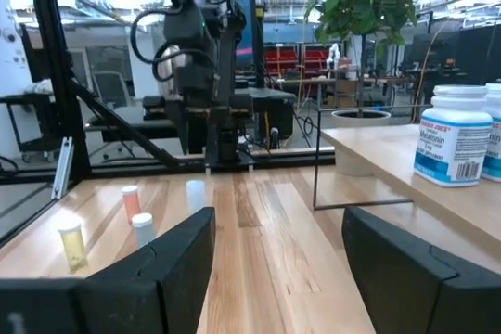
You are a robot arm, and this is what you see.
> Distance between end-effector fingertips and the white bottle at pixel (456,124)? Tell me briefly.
Roughly 21.1 cm.
